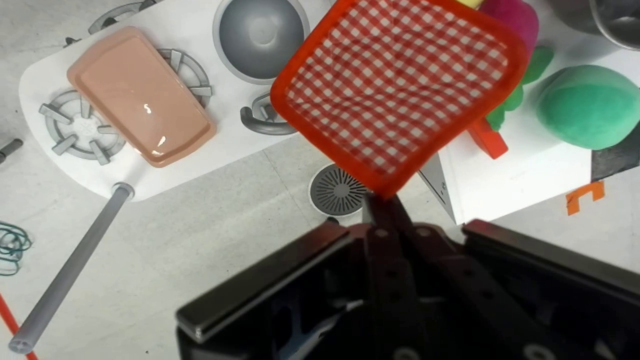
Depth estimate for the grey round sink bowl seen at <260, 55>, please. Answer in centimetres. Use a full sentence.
The estimated depth of the grey round sink bowl seen at <260, 55> from the camera is 66 cm.
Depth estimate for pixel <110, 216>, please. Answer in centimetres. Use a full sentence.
The estimated depth of pixel <110, 216> from the camera is 66 cm.
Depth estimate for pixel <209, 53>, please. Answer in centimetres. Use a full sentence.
The estimated depth of pixel <209, 53> from the camera is 63 cm.
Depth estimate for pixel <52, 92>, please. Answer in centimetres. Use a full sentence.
The estimated depth of pixel <52, 92> from the camera is 63 cm.
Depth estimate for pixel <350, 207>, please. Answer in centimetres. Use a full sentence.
The estimated depth of pixel <350, 207> from the camera is 131 cm.
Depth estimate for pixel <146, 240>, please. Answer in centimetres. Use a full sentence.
The estimated depth of pixel <146, 240> from the camera is 136 cm.
